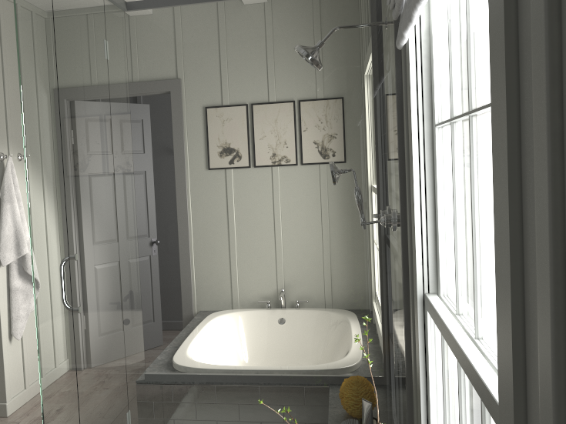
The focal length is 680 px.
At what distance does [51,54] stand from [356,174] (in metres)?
1.03

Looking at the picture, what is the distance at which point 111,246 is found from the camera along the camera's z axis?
2.13 meters

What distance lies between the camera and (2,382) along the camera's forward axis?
4.16 metres

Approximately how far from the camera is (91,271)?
7.03 ft

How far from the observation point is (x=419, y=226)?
69.9 inches

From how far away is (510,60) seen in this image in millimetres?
787

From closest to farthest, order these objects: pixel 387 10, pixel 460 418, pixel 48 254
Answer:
pixel 460 418, pixel 387 10, pixel 48 254

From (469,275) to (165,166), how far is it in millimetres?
1047

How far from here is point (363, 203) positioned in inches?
81.1

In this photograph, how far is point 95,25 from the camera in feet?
6.84

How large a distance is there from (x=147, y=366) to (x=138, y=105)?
2.74 ft

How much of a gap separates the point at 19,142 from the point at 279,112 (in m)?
3.04

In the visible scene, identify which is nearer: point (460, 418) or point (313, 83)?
point (460, 418)

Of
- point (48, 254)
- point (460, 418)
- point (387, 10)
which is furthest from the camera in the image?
point (48, 254)

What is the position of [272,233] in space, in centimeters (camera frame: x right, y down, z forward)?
(-3, 7, 209)

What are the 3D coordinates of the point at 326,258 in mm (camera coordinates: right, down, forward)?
(127, 139, 2082)

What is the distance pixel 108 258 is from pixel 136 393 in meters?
0.45

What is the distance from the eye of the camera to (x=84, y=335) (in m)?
2.16

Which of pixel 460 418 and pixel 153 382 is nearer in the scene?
pixel 460 418

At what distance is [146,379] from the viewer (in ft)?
7.07

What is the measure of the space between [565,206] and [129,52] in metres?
1.68

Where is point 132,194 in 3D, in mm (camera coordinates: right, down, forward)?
(-476, -56, 2114)
